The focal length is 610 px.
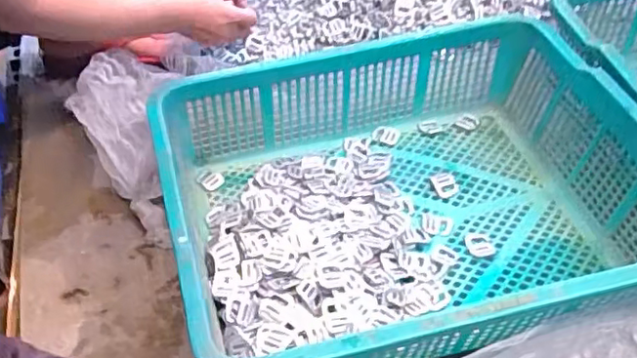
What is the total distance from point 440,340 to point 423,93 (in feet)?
1.19

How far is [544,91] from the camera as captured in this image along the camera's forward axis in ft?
2.61

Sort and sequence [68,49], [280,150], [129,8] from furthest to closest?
[68,49], [280,150], [129,8]

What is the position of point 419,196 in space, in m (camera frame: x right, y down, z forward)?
(0.117, 0.022, 0.737)

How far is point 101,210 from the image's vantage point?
70.7cm

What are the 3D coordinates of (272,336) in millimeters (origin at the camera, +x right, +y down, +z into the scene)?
(-44, 149, 565)

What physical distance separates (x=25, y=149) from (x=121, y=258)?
0.817 ft

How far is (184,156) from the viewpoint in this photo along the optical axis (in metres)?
0.74

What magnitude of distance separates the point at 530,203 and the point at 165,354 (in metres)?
0.45

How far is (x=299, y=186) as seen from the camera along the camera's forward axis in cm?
70.5

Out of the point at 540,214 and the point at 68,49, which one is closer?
the point at 540,214

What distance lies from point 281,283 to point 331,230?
87 mm

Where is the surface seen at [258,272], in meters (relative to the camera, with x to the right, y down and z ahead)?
(-0.061, 0.095, 0.604)

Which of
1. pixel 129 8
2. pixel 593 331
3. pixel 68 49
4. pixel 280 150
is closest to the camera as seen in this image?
pixel 593 331

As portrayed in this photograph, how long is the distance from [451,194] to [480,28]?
209 millimetres

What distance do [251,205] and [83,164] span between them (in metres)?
0.25

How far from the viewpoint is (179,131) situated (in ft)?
2.36

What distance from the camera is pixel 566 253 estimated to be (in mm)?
695

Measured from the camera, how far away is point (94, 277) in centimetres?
63.9

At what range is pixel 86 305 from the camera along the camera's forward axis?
61.5 centimetres

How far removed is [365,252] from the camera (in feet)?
2.10

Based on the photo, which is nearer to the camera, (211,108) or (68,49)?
(211,108)

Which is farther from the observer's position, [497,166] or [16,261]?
[497,166]
